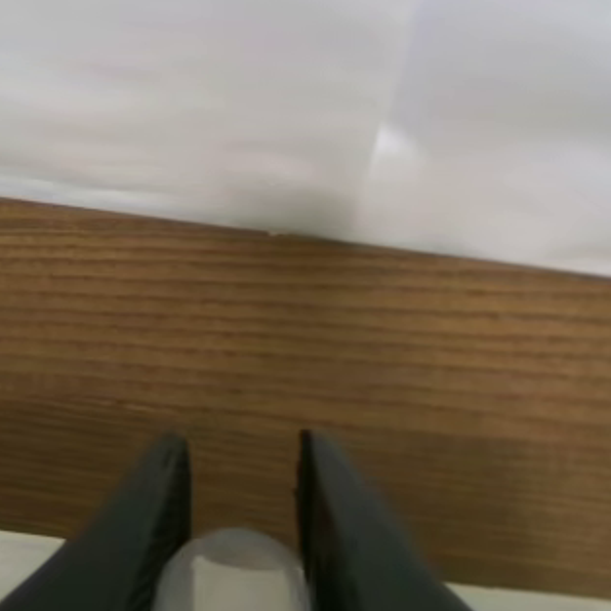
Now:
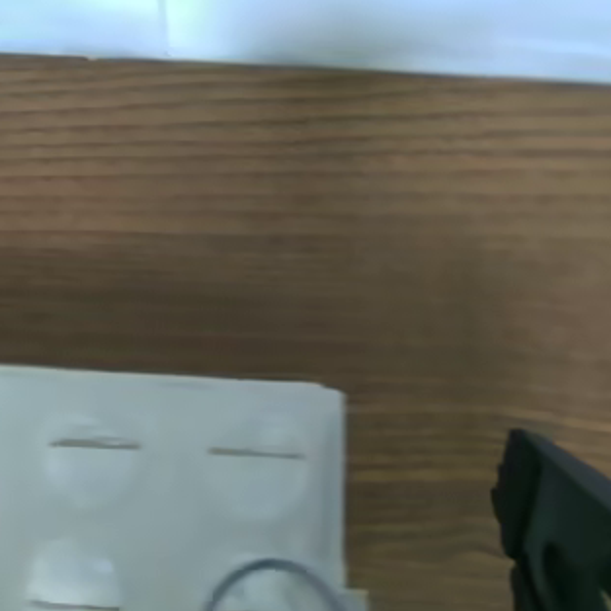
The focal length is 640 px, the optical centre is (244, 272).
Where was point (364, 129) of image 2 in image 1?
[557, 329]
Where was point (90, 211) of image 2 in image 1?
[277, 393]
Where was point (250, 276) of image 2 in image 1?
[456, 482]
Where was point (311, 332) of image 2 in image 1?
[532, 556]
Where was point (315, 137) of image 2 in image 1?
[507, 333]
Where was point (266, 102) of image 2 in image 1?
[451, 293]
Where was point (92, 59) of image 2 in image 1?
[271, 235]
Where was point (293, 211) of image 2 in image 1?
[495, 412]
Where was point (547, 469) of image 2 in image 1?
on the gripper
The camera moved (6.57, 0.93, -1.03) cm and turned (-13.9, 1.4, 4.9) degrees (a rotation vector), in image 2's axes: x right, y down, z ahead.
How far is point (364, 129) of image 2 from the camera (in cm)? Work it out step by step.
Match in image 1: (557, 329)
Lens distortion: small
With the camera's turn undone = (557, 329) rotated by (13.9, -1.4, -4.9) degrees = (539, 147)
Disparity in x = 539 - 364 = 175 px
Pixels from centre = 539 - 244 = 295 px
Depth = (focal length · move right - pixels from centre · move ahead) / disparity = (640 · 6.57 - 295 · (-1.03)) / 175 = (4204.8 - (-303.85)) / 175 = 4508.65 / 175 = 25.8 cm
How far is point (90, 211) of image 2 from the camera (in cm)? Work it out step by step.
Match in image 1: (277, 393)
Lens distortion: small
With the camera's turn undone = (277, 393) rotated by (13.9, -1.4, -4.9) degrees = (264, 234)
Disparity in x = 264 - 90 = 174 px
Pixels from centre = 264 - 244 = 20 px
Depth = (focal length · move right - pixels from centre · move ahead) / disparity = (640 · 6.57 - 20 · (-1.03)) / 174 = (4204.8 - (-20.6)) / 174 = 4225.4 / 174 = 24.3 cm
